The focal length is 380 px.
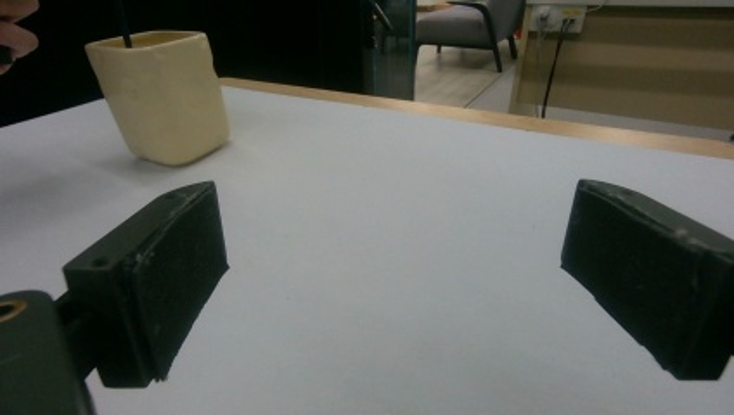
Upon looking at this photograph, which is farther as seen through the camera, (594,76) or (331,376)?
(594,76)

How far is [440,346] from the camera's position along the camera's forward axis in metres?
0.185

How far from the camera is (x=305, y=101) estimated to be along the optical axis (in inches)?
20.90

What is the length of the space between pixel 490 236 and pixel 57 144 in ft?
1.603

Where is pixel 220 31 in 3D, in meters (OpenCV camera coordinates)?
(-0.474, -0.571, 1.218)

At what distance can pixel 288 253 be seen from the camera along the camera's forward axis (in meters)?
0.252

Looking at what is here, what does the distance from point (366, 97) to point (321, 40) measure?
1.015 m

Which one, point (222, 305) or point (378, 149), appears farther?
point (378, 149)

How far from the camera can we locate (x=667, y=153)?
34.0cm

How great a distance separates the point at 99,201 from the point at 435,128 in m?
0.333

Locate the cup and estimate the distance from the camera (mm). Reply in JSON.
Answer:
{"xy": [160, 94], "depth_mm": 326}

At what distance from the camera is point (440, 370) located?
17.4 cm

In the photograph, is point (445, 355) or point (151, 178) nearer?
point (445, 355)

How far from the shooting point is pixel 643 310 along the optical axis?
75mm

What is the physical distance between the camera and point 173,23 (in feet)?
3.567

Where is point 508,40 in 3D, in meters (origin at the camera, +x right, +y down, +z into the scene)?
(1.390, -1.637, 3.673)

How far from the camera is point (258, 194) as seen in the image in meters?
0.320

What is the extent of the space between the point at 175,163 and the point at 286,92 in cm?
30.6
